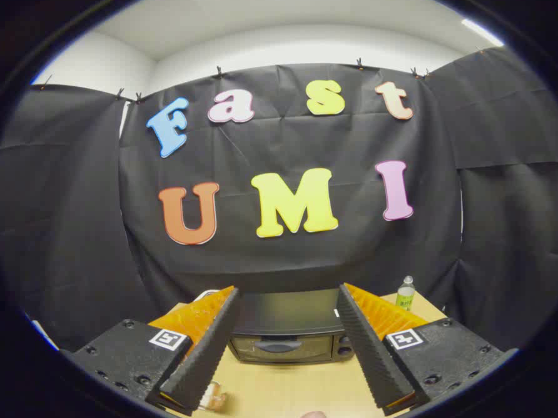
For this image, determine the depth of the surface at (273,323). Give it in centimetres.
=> Estimated at 41.7 centimetres.
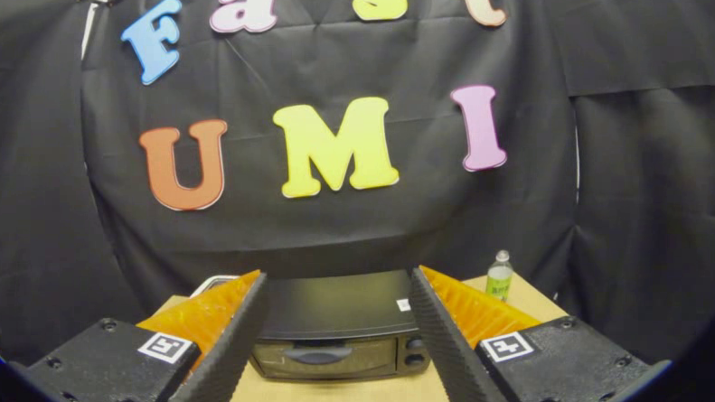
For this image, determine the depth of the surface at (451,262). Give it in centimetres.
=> Estimated at 90.2 centimetres.
